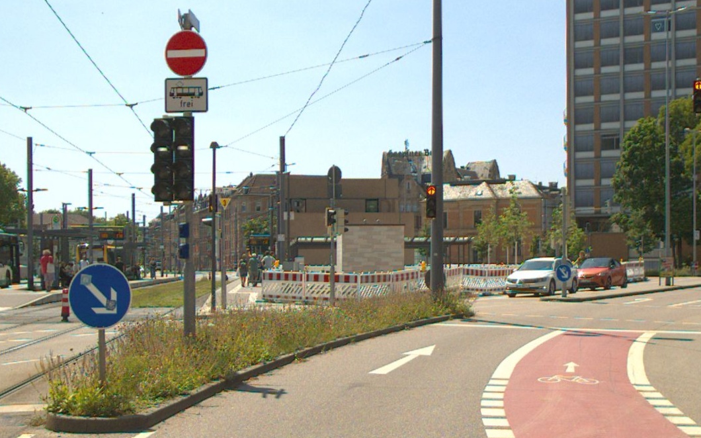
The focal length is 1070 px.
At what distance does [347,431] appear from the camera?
969 cm

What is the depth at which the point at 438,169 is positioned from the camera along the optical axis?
27.9 meters

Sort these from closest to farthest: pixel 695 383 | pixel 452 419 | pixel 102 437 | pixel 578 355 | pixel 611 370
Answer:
pixel 102 437 → pixel 452 419 → pixel 695 383 → pixel 611 370 → pixel 578 355

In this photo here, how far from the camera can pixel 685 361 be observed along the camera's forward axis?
16.9 m

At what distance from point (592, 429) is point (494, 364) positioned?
606 centimetres

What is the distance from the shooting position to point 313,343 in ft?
56.7

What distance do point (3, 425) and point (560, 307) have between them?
975 inches

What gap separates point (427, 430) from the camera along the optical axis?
983 cm

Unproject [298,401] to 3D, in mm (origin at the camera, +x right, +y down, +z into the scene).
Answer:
(-574, 1915, 11715)

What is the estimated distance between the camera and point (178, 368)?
11.1 metres

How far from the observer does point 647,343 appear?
67.7ft

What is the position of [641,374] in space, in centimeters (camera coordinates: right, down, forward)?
(407, 208, 1484)

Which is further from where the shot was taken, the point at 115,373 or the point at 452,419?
the point at 115,373

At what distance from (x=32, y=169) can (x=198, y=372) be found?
1656 inches

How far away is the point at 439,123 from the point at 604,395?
52.4 ft

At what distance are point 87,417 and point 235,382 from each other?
3.37 m

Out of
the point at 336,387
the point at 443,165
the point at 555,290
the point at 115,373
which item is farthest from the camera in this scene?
the point at 555,290

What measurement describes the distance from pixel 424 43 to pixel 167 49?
14.4 m

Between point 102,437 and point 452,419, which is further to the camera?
point 452,419

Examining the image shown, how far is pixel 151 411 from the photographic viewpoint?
394 inches

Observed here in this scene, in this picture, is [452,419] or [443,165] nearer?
[452,419]

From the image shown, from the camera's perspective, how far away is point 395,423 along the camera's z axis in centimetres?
1015

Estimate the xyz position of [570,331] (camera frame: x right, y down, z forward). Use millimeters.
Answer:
(4827, 2346, 23281)
